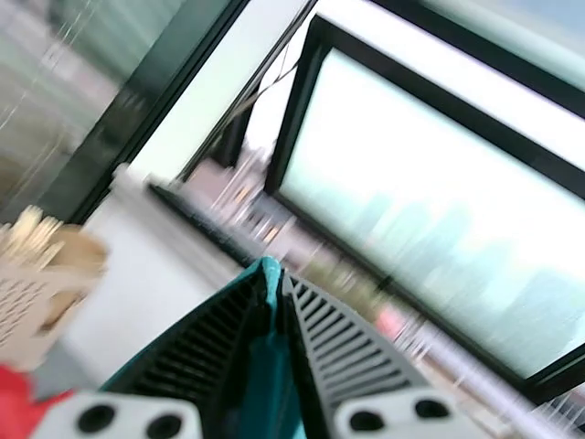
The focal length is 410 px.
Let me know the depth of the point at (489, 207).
68.1 centimetres
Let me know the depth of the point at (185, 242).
57.3 centimetres
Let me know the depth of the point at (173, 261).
59.4 centimetres
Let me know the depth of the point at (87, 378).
58.8 centimetres
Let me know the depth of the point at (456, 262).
74.4 centimetres
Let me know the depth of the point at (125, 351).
60.7 centimetres
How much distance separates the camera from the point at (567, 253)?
67.1 centimetres
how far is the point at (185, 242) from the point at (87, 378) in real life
23.8 centimetres
